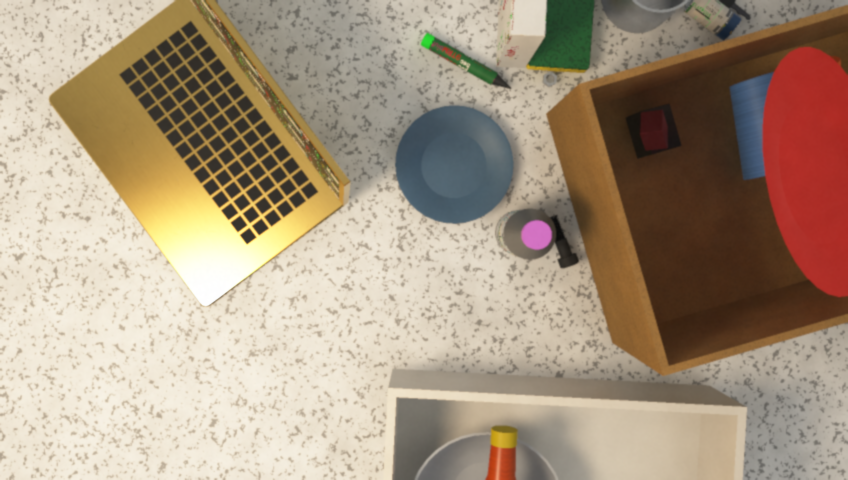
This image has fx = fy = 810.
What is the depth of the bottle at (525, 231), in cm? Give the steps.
Real size ≈ 5.3 cm
Edge pixels: (525, 209), (525, 258)
Apparent size = 258 - 209 = 49 px
Depth = focal length × real size / apparent size = 810 × 5.3 / 49 = 87.6 cm
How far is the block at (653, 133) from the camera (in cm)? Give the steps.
Real size ≈ 4.4 cm
Edge pixels: (651, 111), (655, 148)
Apparent size = √((655 - 651)² + (148 - 111)²) = 37 px
Depth = focal length × real size / apparent size = 810 × 4.4 / 37 = 96.3 cm
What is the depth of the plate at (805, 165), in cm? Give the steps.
Real size ≈ 22.7 cm
Edge pixels: (805, 47), (805, 274)
Apparent size = 274 - 47 = 227 px
Depth = focal length × real size / apparent size = 810 × 22.7 / 227 = 81.0 cm
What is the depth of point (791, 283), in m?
1.018
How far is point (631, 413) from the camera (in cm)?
102.2
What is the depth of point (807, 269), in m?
0.754
